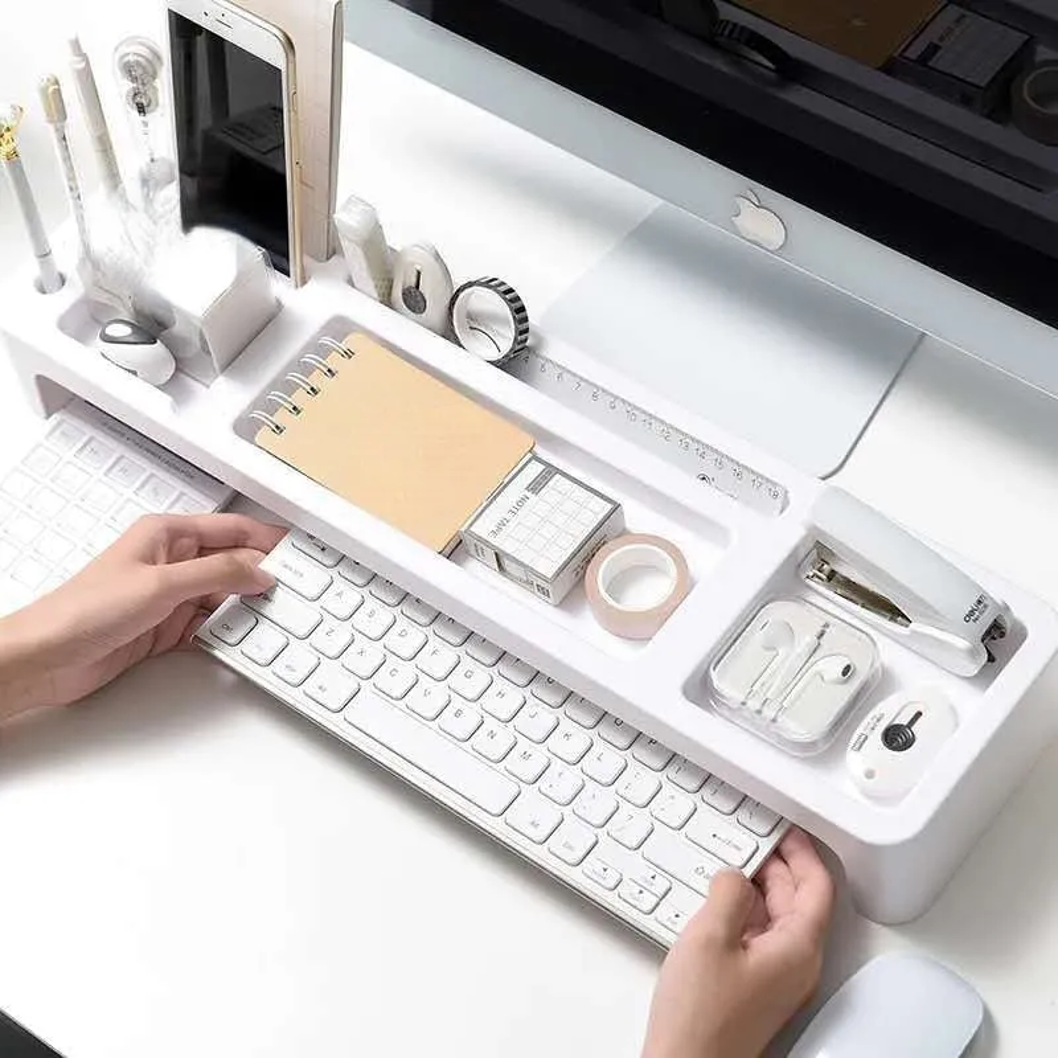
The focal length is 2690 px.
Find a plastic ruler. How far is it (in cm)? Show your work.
Location: (650, 431)
Endpoints: (512, 357), (784, 505)
Size in pixels = √((784 − 512)² + (505 − 357)²) = 310 px
Actual size ≈ 15.5 cm
Distance = focal length × actual size ÷ size in pixels = 2690 × 15.5 ÷ 310 = 134.5 cm
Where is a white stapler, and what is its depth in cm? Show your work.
Location: (902, 586)
Endpoints: (812, 517), (992, 655)
Size in pixels = √((992 − 812)² + (655 − 517)²) = 227 px
Actual size ≈ 10.7 cm
Distance = focal length × actual size ÷ size in pixels = 2690 × 10.7 ÷ 227 = 126.8 cm
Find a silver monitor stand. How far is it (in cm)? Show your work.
Location: (735, 337)
Endpoints: (585, 277), (884, 398)
Size in pixels = √((884 − 585)² + (398 − 277)²) = 323 px
Actual size ≈ 17.1 cm
Distance = focal length × actual size ÷ size in pixels = 2690 × 17.1 ÷ 323 = 142.4 cm
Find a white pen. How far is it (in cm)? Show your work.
Location: (65, 155)
Endpoints: (48, 76), (87, 255)
Size in pixels = √((87 − 48)² + (255 − 76)²) = 183 px
Actual size ≈ 8.8 cm
Distance = focal length × actual size ÷ size in pixels = 2690 × 8.8 ÷ 183 = 129.4 cm
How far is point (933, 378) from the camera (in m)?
1.437
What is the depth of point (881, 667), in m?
1.295
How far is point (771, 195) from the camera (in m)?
1.311
